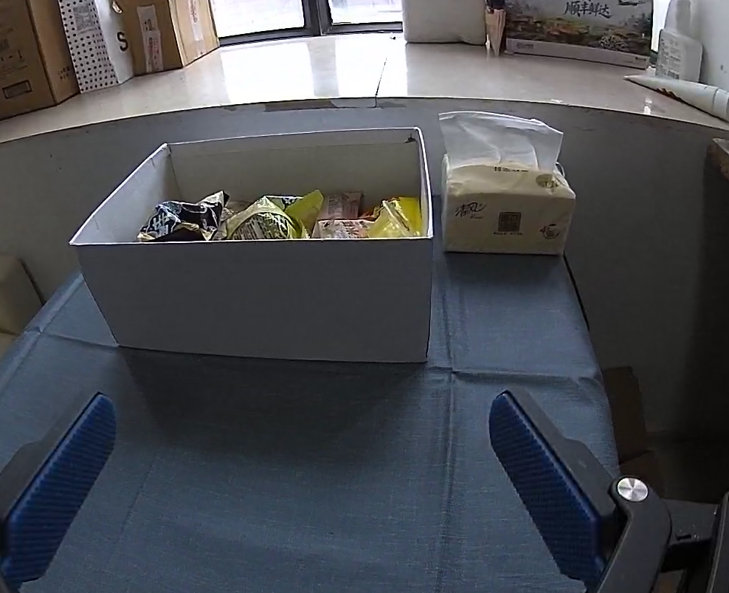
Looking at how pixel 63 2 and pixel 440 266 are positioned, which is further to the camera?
pixel 63 2

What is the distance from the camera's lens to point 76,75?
0.743 m

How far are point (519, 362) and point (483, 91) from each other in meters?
0.344

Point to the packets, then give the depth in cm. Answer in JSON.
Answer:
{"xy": [285, 219], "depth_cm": 37.5}

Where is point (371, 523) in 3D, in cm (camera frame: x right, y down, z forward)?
(0.9, 14.5, 26.7)

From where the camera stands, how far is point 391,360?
0.366m

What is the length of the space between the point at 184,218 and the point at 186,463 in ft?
0.707

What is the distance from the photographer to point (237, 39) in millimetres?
952

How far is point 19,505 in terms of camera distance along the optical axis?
58 mm

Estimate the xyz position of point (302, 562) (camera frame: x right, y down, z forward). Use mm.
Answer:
(-32, 166, 247)

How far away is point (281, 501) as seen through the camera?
0.280 meters

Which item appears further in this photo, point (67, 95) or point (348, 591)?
point (67, 95)

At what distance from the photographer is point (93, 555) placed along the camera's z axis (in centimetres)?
23.4

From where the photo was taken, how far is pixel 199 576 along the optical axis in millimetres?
235

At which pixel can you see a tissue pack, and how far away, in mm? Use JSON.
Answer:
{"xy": [506, 212], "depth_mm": 434}

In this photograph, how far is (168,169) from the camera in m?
0.473

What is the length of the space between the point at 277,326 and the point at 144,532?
0.187 metres

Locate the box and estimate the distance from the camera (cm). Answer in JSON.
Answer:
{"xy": [270, 300], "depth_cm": 33.1}

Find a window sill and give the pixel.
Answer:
(381,72)

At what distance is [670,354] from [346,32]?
0.971m

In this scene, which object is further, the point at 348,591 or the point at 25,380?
the point at 25,380
